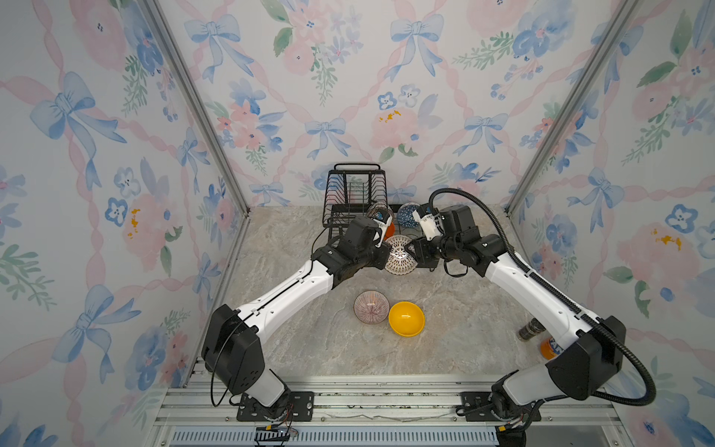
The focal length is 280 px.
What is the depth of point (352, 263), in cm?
58.5
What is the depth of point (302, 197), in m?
1.221
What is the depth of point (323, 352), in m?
0.848
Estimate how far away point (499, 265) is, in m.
0.528
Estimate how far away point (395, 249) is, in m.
0.821
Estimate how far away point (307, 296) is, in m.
0.514
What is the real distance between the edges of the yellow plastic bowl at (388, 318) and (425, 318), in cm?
11.4
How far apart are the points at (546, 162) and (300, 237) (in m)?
0.988
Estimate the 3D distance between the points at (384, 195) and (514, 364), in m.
0.649
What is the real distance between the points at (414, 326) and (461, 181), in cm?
63.9
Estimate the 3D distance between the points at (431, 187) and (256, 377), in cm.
96.6
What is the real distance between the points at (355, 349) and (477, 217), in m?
0.763
